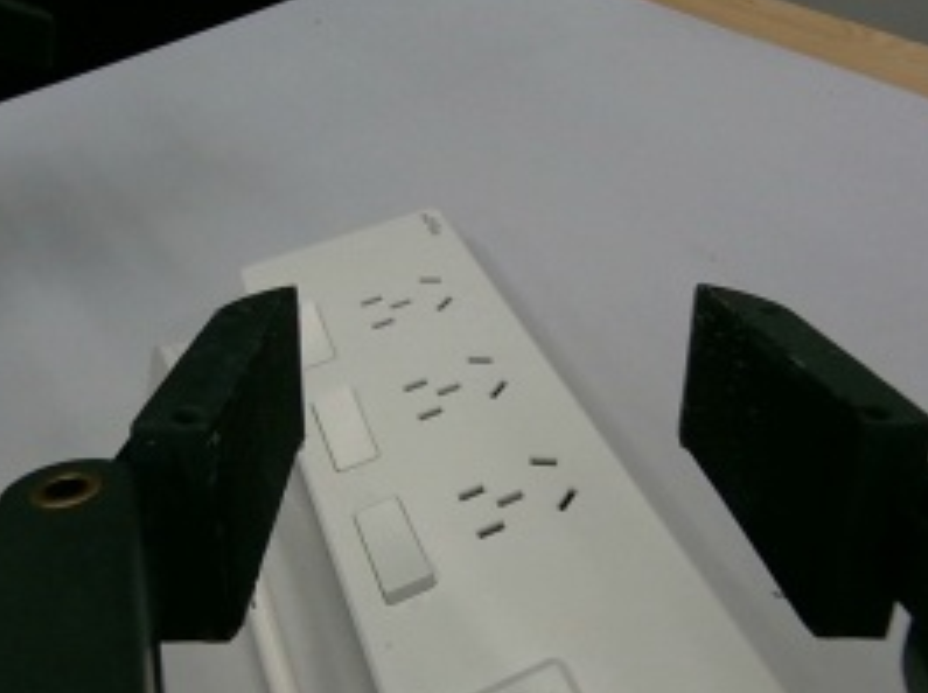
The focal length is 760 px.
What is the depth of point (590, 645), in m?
0.181
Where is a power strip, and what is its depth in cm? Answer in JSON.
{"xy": [537, 607], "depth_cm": 18.9}
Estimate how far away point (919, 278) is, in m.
0.292
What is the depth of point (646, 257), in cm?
31.5
